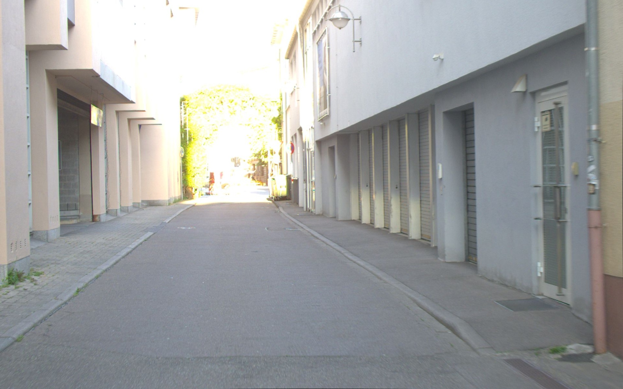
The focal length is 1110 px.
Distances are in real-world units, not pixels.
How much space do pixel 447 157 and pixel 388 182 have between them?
801 centimetres

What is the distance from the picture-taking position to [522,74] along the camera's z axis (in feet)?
42.2

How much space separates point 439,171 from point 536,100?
803 cm

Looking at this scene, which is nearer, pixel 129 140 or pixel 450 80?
pixel 450 80

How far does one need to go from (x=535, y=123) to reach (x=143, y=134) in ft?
121

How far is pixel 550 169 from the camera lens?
12039 mm

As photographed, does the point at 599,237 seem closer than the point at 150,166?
Yes

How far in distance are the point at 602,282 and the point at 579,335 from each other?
112cm

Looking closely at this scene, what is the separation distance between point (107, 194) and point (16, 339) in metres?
23.5

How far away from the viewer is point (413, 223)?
1004 inches

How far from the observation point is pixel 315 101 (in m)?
43.0

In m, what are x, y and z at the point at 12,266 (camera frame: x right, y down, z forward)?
(-3.75, 0.96, 14.08)

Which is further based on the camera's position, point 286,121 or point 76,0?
point 286,121

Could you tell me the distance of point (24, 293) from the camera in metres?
13.3

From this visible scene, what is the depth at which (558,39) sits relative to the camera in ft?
35.3

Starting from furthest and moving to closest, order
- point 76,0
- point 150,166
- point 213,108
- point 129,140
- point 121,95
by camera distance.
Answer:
point 213,108
point 150,166
point 129,140
point 121,95
point 76,0

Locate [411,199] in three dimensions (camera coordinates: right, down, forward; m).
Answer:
(2.36, 0.20, 25.68)

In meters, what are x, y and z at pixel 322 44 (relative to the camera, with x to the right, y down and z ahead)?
(0.44, -5.13, 39.25)

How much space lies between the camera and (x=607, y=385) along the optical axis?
8.13 meters

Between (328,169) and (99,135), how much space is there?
30.7 ft

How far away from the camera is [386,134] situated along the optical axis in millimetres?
28392

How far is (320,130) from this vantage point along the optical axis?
4161cm

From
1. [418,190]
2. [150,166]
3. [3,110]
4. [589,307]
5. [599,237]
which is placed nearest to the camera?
[599,237]
